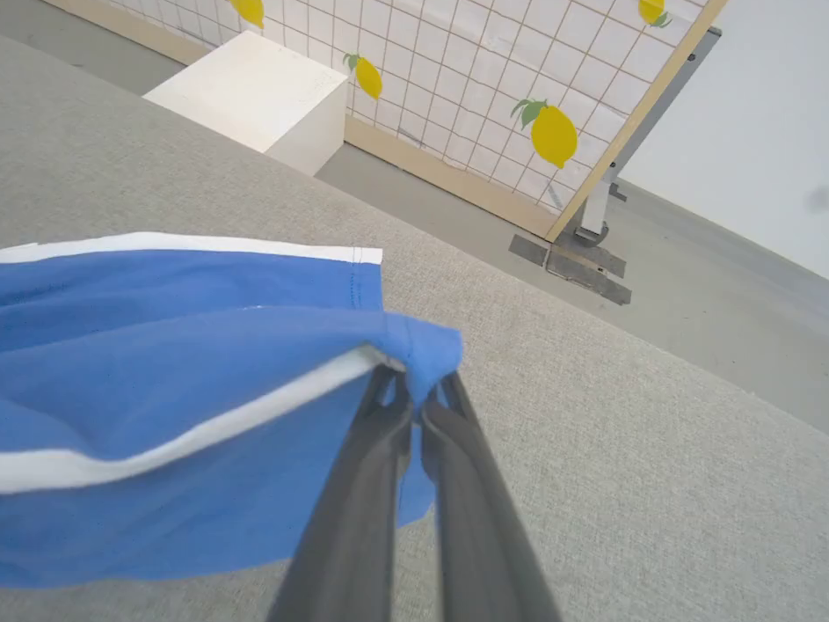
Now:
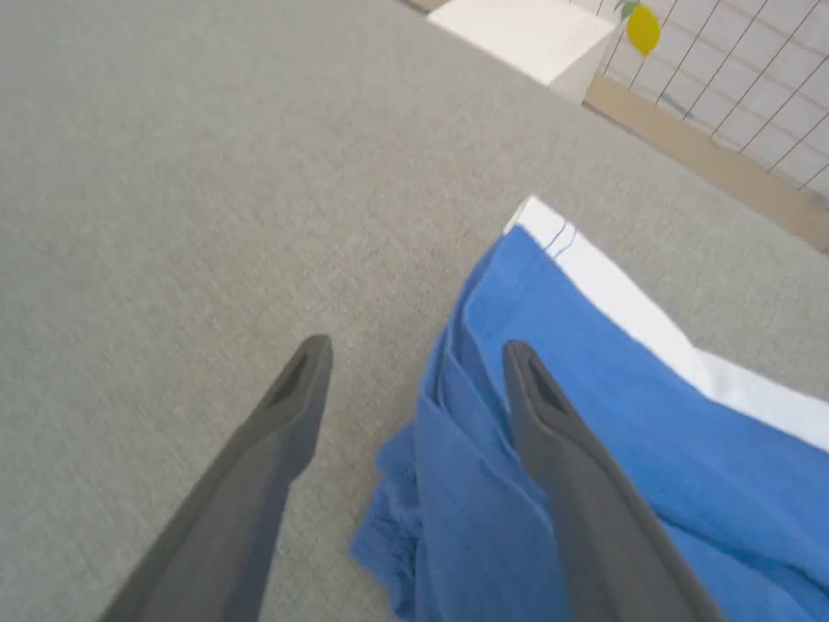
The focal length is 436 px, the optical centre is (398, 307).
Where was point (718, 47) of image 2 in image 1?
[424, 88]
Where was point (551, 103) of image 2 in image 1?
[211, 149]
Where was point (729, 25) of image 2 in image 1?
[426, 71]
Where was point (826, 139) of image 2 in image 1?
[516, 151]
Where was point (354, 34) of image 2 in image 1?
[28, 107]
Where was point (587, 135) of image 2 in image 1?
[233, 172]
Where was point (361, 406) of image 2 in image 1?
hidden
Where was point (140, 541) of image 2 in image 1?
out of view
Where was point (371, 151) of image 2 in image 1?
[26, 207]
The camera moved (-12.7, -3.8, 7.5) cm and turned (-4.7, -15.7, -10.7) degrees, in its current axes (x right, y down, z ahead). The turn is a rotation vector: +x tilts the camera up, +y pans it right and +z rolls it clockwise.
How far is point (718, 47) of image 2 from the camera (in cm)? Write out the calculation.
In image 1: (424, 88)
Lens distortion: too large to triangulate
Depth ≈ 56.7 cm
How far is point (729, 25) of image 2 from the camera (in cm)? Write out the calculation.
In image 1: (426, 71)
Lens distortion: too large to triangulate
Depth ≈ 54.3 cm
